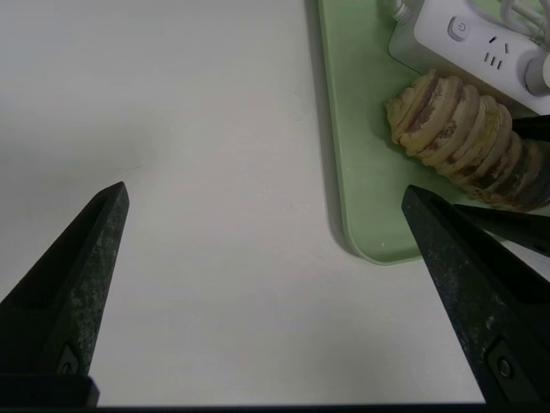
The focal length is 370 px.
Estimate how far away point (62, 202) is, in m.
0.244
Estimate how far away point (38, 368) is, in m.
0.064
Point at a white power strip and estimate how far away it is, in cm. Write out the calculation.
Location: (447, 41)
Opposite edges: (482, 93), (511, 30)
Apparent size = √((511 − 482)² + (93 − 30)²) = 69 px
Real size ≈ 5.0 cm
Distance = focal length × real size / apparent size = 370 × 5.0 / 69 = 26.8 cm
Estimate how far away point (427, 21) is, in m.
0.264
